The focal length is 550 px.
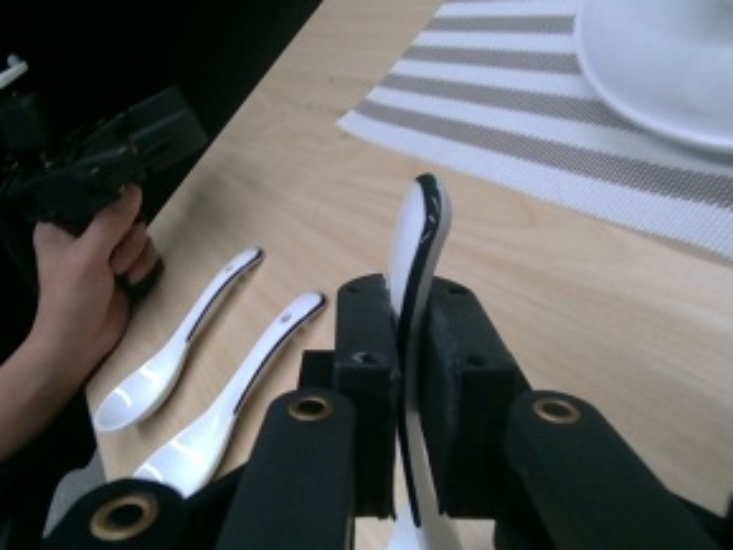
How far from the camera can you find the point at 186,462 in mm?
249

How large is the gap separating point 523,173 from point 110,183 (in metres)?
0.231

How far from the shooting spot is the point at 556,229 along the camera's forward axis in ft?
0.683

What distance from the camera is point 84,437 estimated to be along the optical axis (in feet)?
1.289

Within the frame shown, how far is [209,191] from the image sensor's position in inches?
17.06

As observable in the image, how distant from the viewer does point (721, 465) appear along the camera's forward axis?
0.140 metres

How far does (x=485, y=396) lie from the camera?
7.4 centimetres

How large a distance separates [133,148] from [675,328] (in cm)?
28.8

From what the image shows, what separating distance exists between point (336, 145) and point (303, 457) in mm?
300

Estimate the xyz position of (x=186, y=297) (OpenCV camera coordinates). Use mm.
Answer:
(-120, 15, 363)

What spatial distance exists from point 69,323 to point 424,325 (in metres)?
0.330

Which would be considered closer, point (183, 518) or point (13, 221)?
point (183, 518)

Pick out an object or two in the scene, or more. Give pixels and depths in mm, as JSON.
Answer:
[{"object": "spoon", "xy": [417, 264], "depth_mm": 92}]

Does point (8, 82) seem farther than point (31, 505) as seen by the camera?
No

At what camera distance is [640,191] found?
0.194m

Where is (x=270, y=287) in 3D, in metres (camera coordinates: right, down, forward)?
(-0.054, 0.007, 0.308)

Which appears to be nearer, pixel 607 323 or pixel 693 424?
pixel 693 424

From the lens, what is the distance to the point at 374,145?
31.6cm
